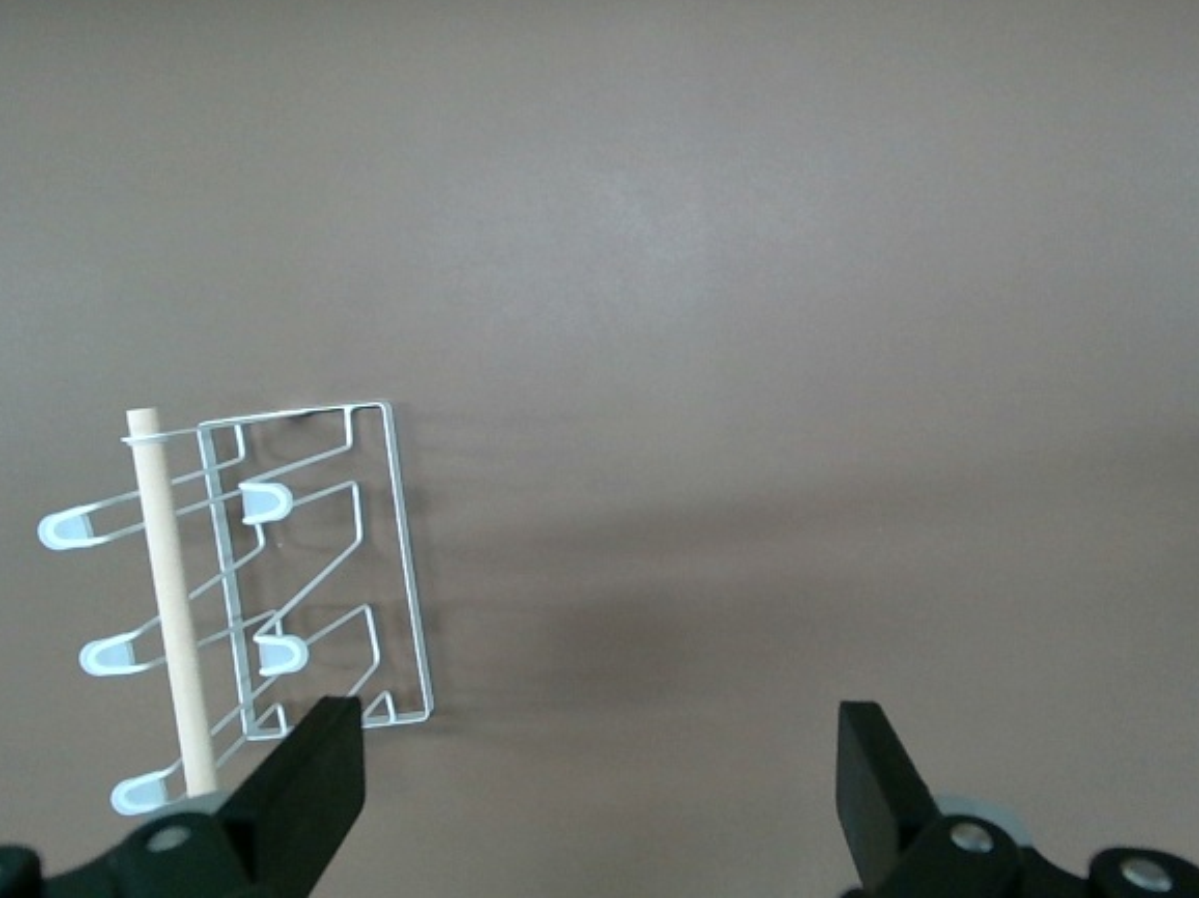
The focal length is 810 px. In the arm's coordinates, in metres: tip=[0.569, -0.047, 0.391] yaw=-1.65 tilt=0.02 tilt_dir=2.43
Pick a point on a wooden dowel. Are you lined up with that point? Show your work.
Wooden dowel: at (144, 422)
Where the gripper would land: (648, 441)
Error right in the picture ≈ -0.238 m
Error up in the picture ≈ 0.037 m
Picture right, in the arm's axes = (cos(yaw), sin(yaw)) = (cos(-1.65), sin(-1.65)) = (-0.079, -0.997)
Picture up, in the arm's axes = (-sin(yaw), cos(yaw)) = (0.997, -0.079)
Move = error right * picture right + error up * picture up = -0.238 * (-0.079, -0.997) + 0.037 * (0.997, -0.079) = (0.056, 0.234) m
Goal = tip + move = (0.569, -0.047) + (0.056, 0.234) = (0.625, 0.187) m
Distance to move = sqrt(0.056^2 + 0.234^2) = 0.241 m
Lined up (within 0.02 m)? 0.241 >= 0.02, so no
